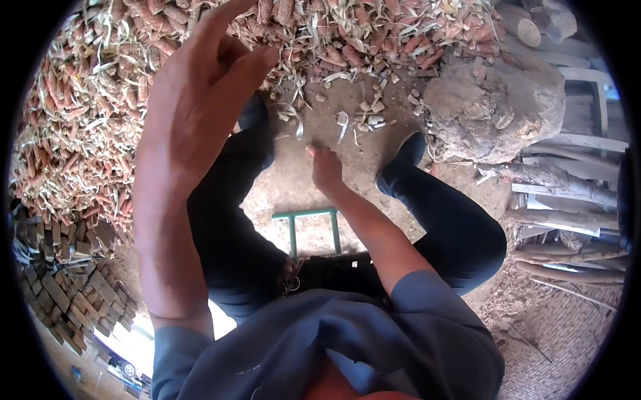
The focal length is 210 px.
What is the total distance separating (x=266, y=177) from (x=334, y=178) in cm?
28.5

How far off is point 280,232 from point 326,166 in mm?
368

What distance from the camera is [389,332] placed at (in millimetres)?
195

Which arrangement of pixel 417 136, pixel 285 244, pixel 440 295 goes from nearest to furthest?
pixel 440 295, pixel 417 136, pixel 285 244

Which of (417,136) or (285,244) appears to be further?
(285,244)

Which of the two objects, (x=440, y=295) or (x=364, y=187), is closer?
(x=440, y=295)

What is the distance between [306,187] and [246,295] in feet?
1.58

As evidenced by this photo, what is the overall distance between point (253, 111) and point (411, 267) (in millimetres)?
600

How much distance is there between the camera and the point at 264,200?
2.452 feet

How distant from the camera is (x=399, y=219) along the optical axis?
83.4 cm

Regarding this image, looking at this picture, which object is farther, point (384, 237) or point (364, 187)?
point (364, 187)

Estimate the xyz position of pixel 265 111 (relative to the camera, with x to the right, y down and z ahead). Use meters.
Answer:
(-0.179, -0.284, 0.593)

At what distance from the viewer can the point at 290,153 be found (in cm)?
69.1

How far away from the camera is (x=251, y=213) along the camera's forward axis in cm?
76.4

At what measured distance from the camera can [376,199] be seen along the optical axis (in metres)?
0.78

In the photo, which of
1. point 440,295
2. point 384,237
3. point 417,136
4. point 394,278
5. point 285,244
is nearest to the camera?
point 440,295

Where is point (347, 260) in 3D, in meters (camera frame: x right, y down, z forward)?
(0.066, 0.153, 0.517)

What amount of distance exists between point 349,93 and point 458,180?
60.3 centimetres

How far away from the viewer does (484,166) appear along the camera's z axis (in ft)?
2.34

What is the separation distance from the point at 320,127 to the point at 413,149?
33.2 cm

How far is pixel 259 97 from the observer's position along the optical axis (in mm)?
573

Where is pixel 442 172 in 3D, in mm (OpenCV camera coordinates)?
(506, -120, 752)

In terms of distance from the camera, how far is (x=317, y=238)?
835 millimetres
